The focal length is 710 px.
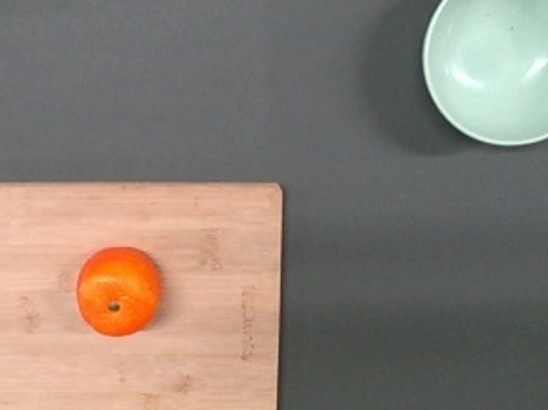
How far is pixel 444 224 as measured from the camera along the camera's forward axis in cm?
61.3

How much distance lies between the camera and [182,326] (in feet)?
1.968

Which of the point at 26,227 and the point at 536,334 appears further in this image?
the point at 536,334

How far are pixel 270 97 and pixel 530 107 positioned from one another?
0.197 metres

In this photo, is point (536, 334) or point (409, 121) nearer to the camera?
point (409, 121)

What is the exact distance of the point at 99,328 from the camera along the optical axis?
54.1 cm

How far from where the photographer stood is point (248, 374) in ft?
2.018

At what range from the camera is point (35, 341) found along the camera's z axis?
59.2 centimetres

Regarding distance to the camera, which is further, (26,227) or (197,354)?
(197,354)

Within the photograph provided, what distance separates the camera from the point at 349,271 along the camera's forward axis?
24.22 inches

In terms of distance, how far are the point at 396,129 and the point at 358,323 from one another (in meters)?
0.169

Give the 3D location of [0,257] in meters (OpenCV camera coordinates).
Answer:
(-0.229, 0.044, 0.572)

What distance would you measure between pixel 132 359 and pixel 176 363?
38 mm

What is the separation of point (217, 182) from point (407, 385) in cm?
24.8

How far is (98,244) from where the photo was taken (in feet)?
1.894

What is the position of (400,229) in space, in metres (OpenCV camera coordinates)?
(0.103, 0.021, 0.611)

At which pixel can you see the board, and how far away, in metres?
(120,388), 0.608 metres

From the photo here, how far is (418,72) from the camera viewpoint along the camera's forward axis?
583 millimetres
